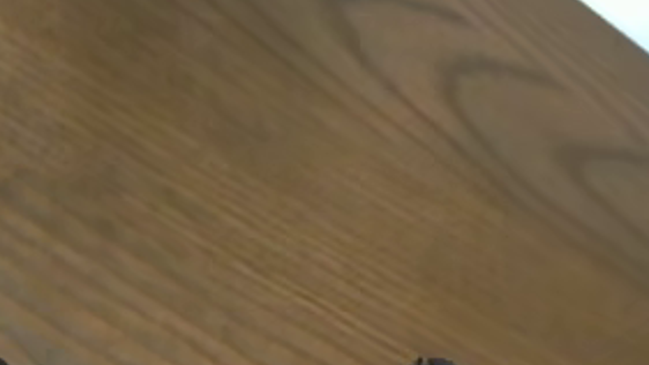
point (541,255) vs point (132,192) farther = point (541,255)
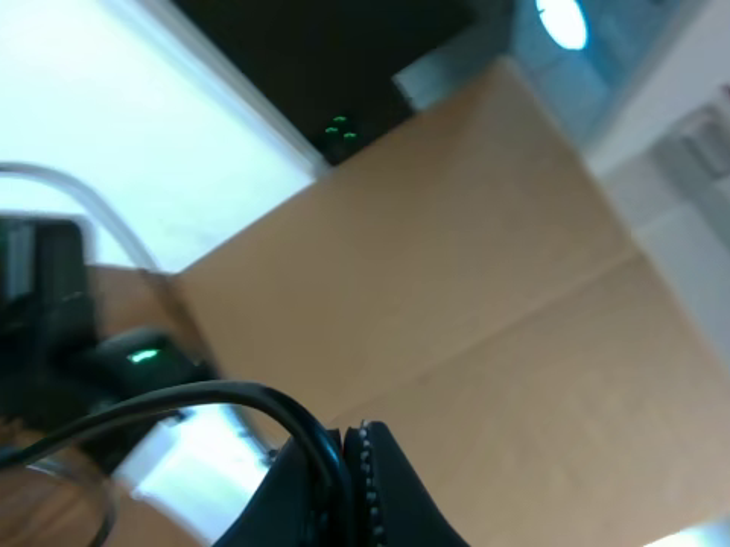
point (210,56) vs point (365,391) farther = point (365,391)
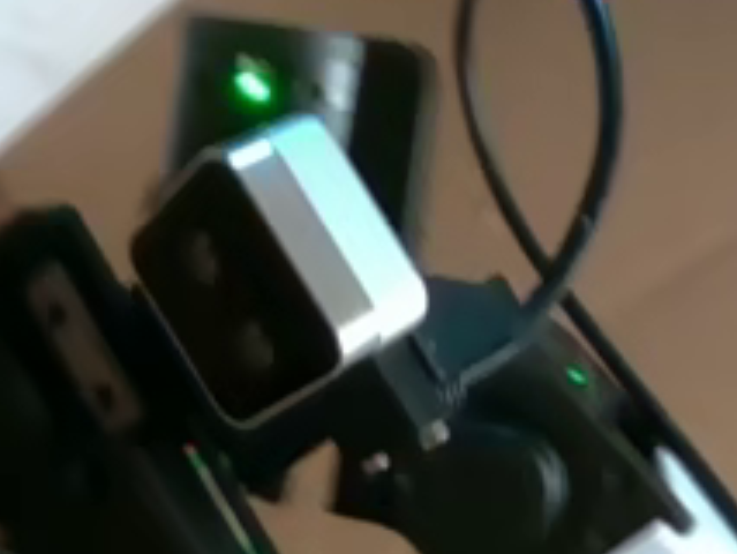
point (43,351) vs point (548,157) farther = point (548,157)
